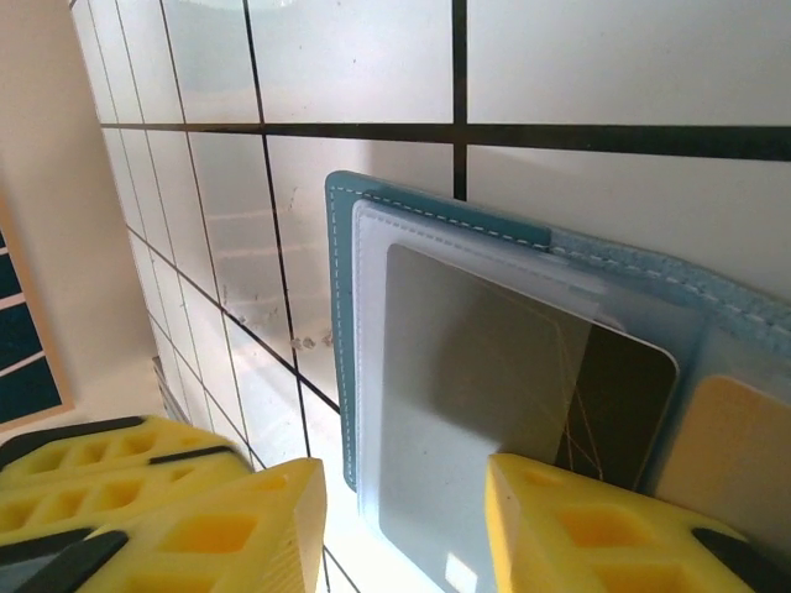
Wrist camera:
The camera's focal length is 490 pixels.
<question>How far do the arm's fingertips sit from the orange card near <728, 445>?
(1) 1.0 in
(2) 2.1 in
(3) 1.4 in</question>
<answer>2</answer>
